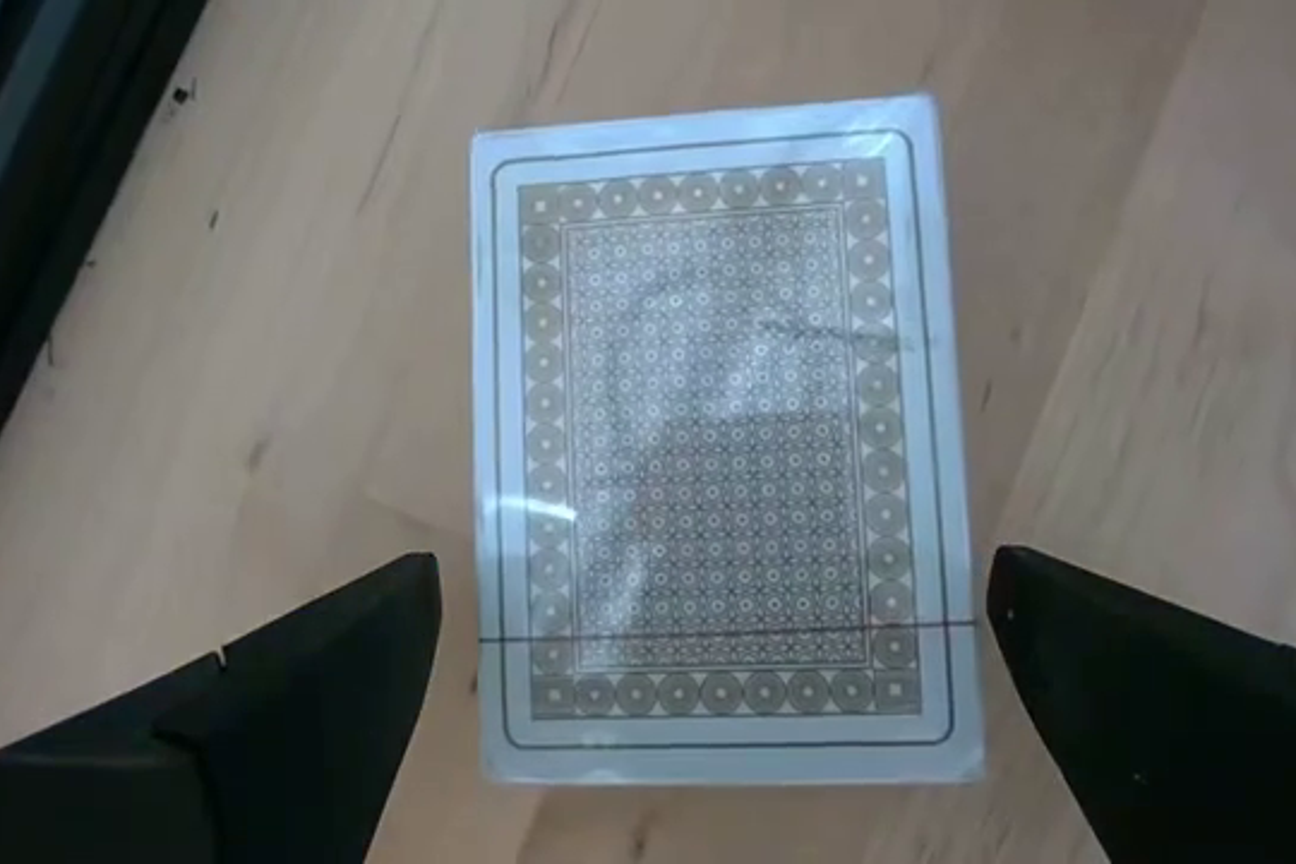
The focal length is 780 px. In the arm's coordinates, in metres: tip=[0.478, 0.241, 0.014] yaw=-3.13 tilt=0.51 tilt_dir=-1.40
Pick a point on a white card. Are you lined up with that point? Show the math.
White card: at (723, 577)
Spot straight below the gripper: (709, 575)
Offset right in the picture ≈ 0.002 m
Offset up in the picture ≈ 0.000 m
Picture right, in the arm's axes = (cos(yaw), sin(yaw)) = (cos(-3.13), sin(-3.13)) = (-1.000, -0.012)
Picture up, in the arm's axes = (-sin(yaw), cos(yaw)) = (0.012, -1.000)
Move = offset right × picture right + offset up × picture up = 0.002 × (-1.000, -0.012) + 0.000 × (0.012, -1.000) = (-0.002, 0.000) m
Goal = tip + move = (0.478, 0.241) + (-0.002, 0.000) = (0.476, 0.241) m
Length of the move = √((-0.002)² + 0.000²) = 0.002 m
Lined up (within 0.02 m)? 0.002 < 0.02, so yes
